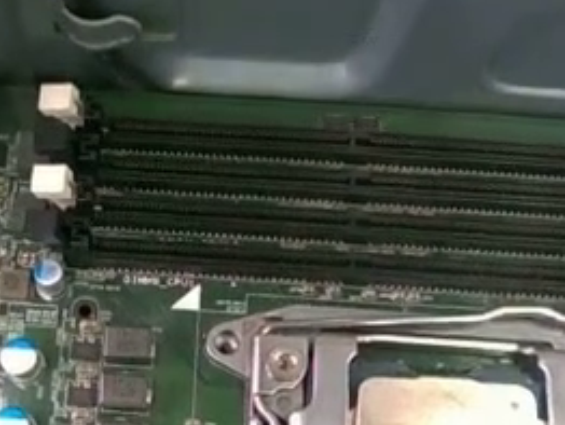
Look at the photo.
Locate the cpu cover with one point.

(292, 419)

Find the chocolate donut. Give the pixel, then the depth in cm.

This image doesn't seem to have a chocolate donut in it.

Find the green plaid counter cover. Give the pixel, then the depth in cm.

No green plaid counter cover in view, so I can't say.

